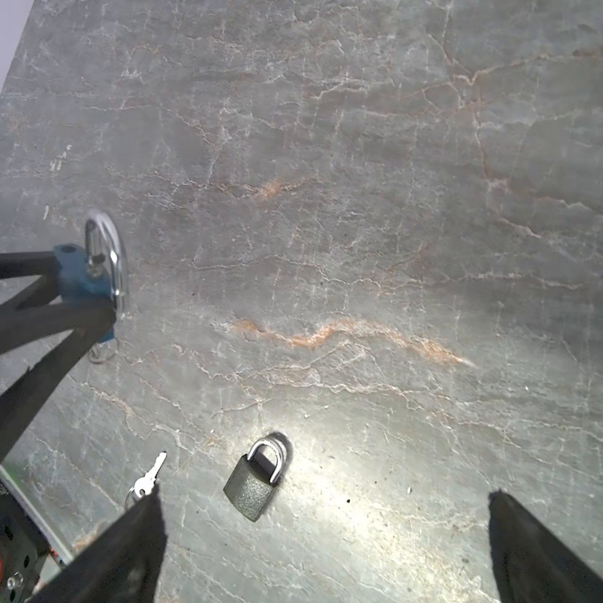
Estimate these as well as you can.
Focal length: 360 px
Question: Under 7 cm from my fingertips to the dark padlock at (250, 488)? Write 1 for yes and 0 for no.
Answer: 0

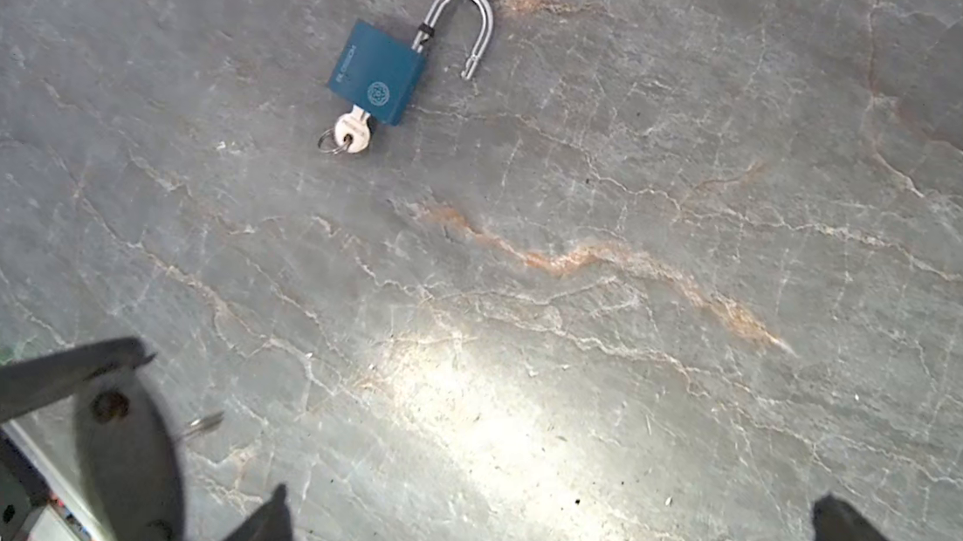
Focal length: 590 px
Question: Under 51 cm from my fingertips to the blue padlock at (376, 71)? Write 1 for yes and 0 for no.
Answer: 1

